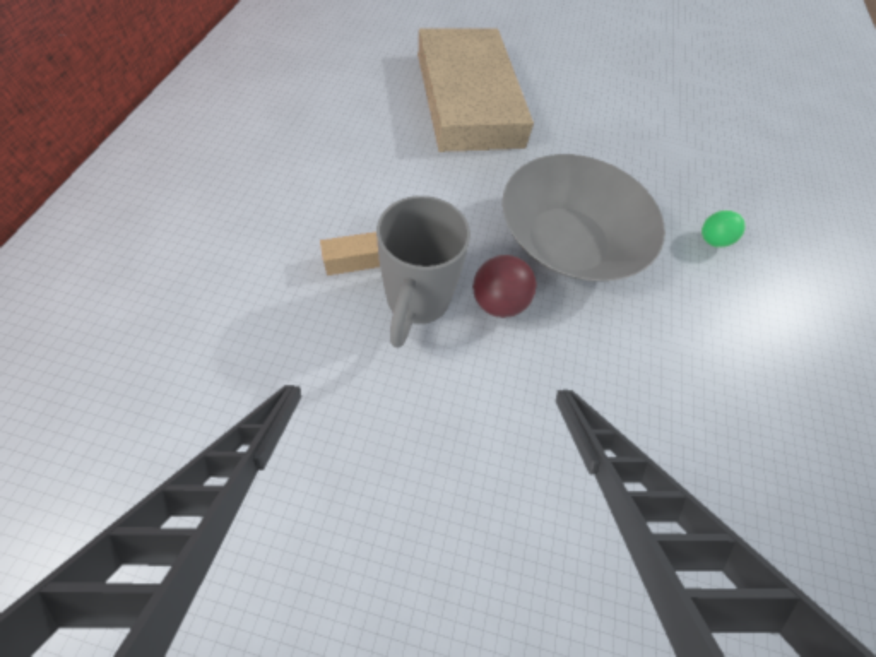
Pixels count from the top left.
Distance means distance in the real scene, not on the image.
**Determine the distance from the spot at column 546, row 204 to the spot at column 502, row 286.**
0.157 m.

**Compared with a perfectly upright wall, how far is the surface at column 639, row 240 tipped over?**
44°.

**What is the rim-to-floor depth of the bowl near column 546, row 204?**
0.040 m.

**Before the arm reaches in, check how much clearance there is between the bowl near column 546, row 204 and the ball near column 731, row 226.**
0.070 m.

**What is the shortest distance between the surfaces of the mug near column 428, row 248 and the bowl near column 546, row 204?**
0.060 m.

